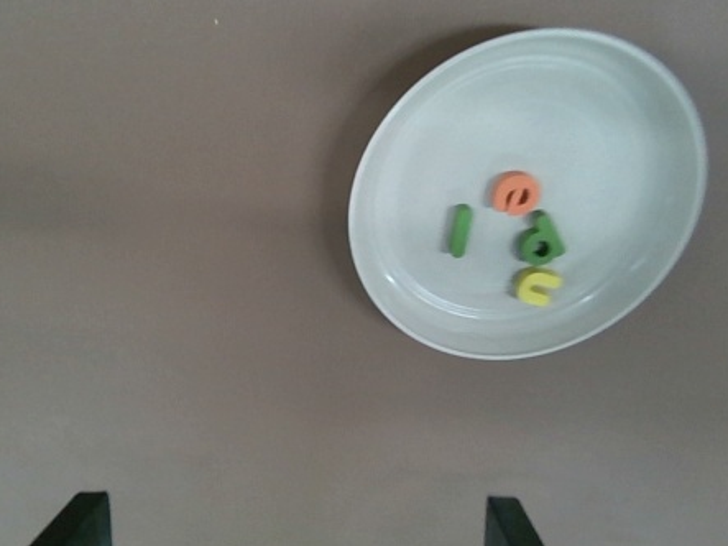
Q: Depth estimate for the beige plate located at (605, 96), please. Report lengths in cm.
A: 34.3 cm
